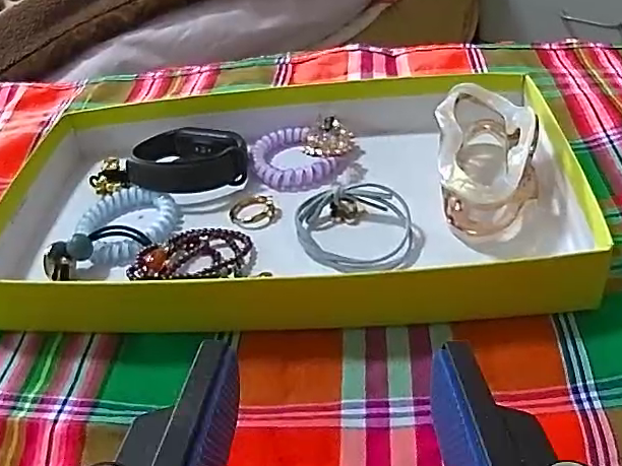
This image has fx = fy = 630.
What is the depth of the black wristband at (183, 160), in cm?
33.3
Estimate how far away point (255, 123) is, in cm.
35.7
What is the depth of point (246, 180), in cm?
33.0
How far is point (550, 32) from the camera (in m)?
0.91
